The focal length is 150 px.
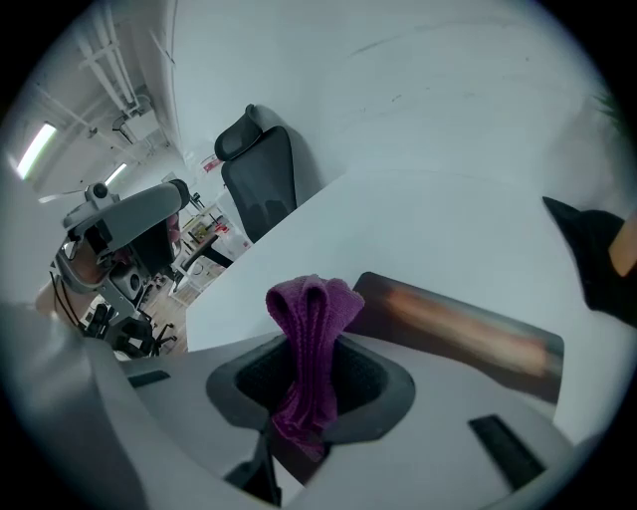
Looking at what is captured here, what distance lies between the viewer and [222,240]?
1.531 meters

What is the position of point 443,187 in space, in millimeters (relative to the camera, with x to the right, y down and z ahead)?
(249, -135, 230)

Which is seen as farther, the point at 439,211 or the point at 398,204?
the point at 398,204

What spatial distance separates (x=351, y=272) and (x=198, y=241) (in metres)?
4.609

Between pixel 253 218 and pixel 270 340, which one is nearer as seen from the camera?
pixel 270 340

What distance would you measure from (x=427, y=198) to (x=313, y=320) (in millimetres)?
284

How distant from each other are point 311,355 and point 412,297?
4.36 inches

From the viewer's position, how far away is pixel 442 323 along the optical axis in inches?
4.08

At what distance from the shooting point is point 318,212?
0.331m

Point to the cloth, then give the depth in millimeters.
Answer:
[309, 359], 85 millimeters

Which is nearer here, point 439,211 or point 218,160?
point 439,211

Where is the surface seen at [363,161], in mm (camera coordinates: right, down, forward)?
(141, -284, 398)

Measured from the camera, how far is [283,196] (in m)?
0.629

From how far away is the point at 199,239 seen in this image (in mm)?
3517

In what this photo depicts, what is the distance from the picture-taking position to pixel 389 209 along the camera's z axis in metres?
0.244

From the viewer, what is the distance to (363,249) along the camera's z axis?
20.3 cm

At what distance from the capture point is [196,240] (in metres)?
3.358

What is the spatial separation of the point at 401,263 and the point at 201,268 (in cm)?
213.9
